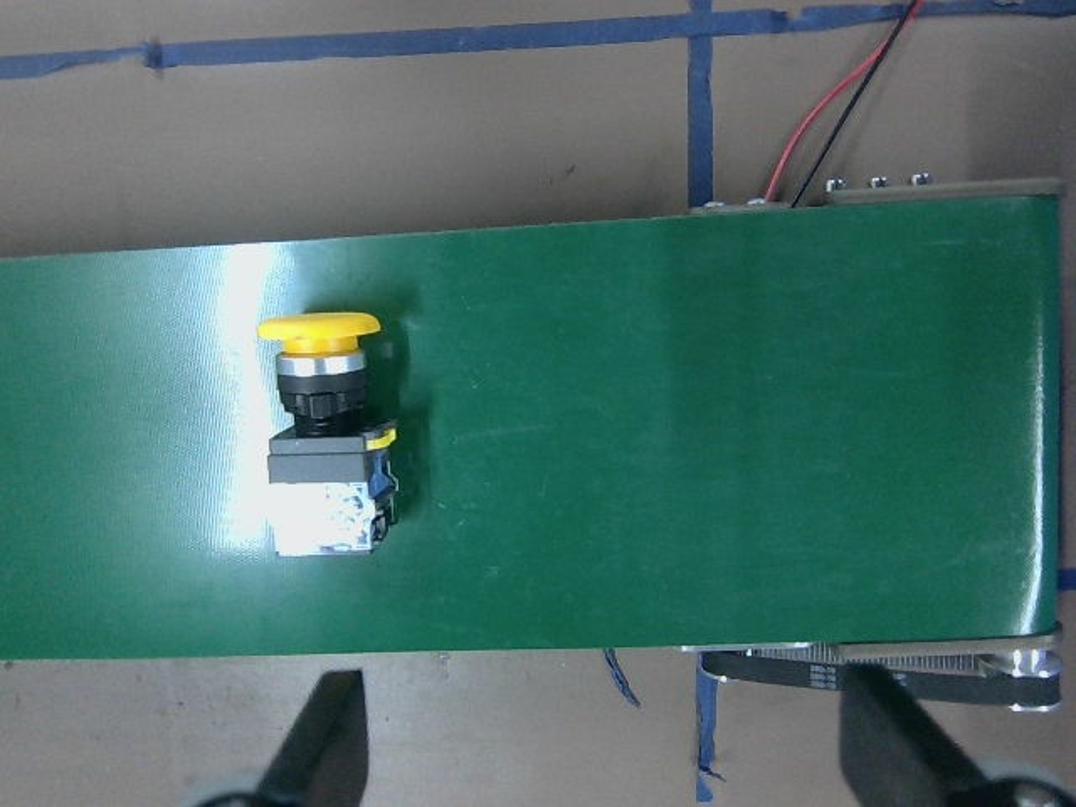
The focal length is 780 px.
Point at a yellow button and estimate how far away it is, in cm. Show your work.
Location: (308, 335)
Edge pixels: (259, 333), (370, 333)
Size in pixels = 370 - 259 = 111 px
Actual size: about 3.6 cm
Depth = focal length * actual size / size in pixels = 780 * 3.6 / 111 = 25.3 cm
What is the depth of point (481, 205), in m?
0.338
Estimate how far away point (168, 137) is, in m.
0.343
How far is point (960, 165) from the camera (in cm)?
32.4
